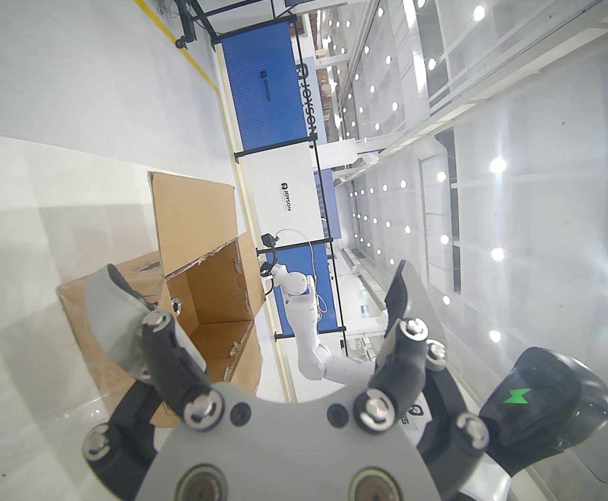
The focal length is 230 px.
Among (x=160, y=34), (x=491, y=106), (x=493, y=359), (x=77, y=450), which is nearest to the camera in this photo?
(x=77, y=450)

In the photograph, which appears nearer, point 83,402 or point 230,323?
point 83,402

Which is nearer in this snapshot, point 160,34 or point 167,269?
point 167,269

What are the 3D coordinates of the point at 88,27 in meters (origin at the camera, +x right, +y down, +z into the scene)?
(-0.935, -1.056, 0.905)

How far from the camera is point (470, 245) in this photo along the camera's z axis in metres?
4.390

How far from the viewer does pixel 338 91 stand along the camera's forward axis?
7.007m

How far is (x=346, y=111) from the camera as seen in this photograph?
7.227 m

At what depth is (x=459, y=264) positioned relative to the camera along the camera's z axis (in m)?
4.834

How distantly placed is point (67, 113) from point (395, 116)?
659.7 cm

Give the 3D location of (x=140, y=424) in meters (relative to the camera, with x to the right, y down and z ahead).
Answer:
(-0.050, 0.057, 0.072)

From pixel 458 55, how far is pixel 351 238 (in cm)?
554.7

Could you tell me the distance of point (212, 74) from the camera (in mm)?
2506

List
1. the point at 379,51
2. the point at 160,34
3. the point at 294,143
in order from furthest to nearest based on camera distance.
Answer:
the point at 379,51, the point at 294,143, the point at 160,34

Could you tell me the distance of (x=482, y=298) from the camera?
432.4cm

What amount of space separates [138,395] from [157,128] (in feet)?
5.894

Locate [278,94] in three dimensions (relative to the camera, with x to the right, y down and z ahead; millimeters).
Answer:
(-134, -1842, 2557)

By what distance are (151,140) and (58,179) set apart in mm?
1357

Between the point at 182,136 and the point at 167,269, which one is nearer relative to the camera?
the point at 167,269

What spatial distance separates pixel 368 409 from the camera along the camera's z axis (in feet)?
0.185

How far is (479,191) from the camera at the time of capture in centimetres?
394.7

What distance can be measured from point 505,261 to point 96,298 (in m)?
5.109

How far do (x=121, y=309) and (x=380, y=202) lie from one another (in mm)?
7871

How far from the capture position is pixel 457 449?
5.7 centimetres
